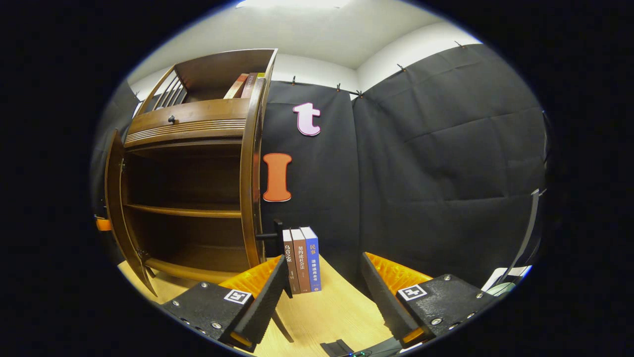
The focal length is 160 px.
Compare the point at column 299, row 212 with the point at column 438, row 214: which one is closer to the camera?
Of the point at column 299, row 212 and the point at column 438, row 214, nearest the camera position is the point at column 438, row 214.
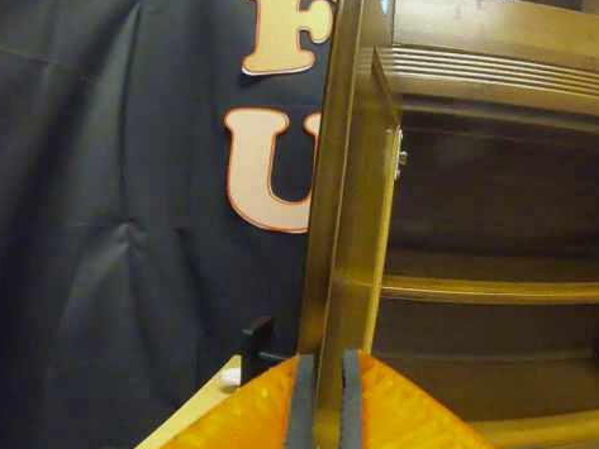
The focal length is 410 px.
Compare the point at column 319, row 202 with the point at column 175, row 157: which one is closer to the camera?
Of the point at column 319, row 202 and the point at column 175, row 157, nearest the camera position is the point at column 319, row 202.
